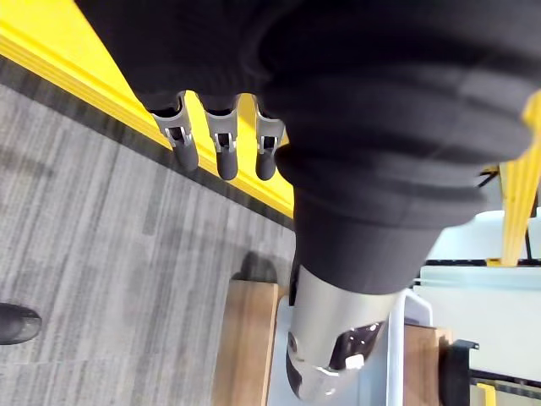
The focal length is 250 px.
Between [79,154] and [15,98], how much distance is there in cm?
13.5

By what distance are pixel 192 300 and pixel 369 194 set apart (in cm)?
73.3

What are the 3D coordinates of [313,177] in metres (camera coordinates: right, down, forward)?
(0.009, -0.008, 0.062)

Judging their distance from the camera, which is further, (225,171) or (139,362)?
(139,362)

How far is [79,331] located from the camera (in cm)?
50.7

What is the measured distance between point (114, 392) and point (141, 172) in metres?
0.497

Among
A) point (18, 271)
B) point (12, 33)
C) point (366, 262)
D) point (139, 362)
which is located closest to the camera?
point (366, 262)

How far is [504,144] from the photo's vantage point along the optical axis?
2.09 inches

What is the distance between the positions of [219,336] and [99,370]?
30.1 centimetres

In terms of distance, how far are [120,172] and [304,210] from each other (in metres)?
0.658

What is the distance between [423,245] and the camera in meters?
0.068

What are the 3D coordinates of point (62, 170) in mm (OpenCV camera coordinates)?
(-437, -83, 519)

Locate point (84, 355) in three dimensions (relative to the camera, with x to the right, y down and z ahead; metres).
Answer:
(-0.386, 0.290, 0.509)

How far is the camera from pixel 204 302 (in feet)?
2.376

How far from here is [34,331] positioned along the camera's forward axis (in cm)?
45.2

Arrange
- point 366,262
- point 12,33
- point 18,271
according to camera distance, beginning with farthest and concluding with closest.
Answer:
point 18,271, point 12,33, point 366,262

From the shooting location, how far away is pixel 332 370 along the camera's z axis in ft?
0.307

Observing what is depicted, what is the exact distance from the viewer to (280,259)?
1.012 m

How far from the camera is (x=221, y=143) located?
16.2 cm

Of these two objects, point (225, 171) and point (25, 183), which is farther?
point (25, 183)

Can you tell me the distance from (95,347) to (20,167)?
0.381m

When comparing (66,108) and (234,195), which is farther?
(234,195)

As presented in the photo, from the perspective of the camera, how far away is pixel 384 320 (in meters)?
0.084
